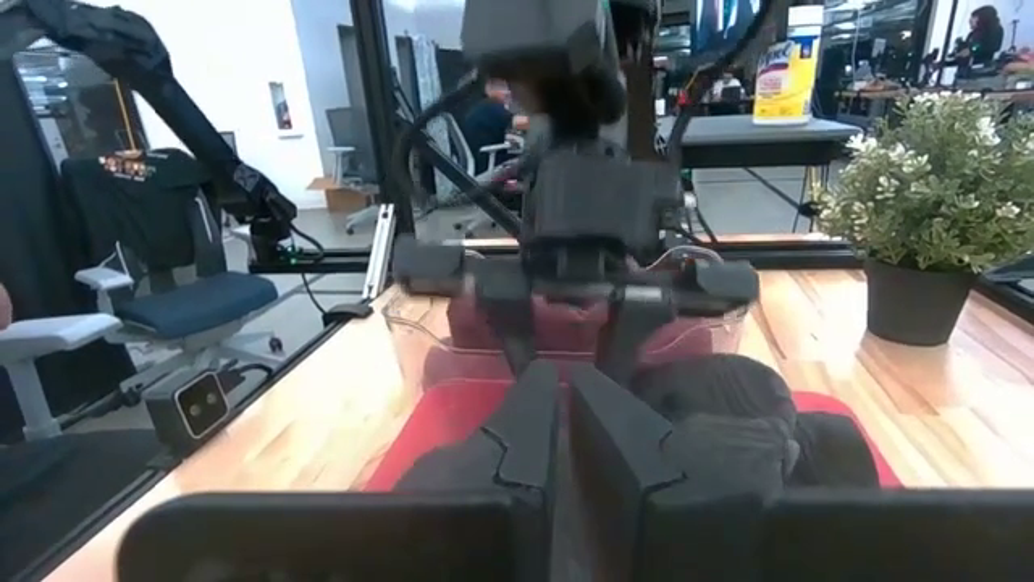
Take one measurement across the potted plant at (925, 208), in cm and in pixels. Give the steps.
True span ≈ 22.2 cm
Endpoints: (925, 94), (925, 345)
Apparent span = 345 - 94 = 251 px
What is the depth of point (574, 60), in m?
0.216
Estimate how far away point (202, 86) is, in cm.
355.2
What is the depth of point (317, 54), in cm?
367.1
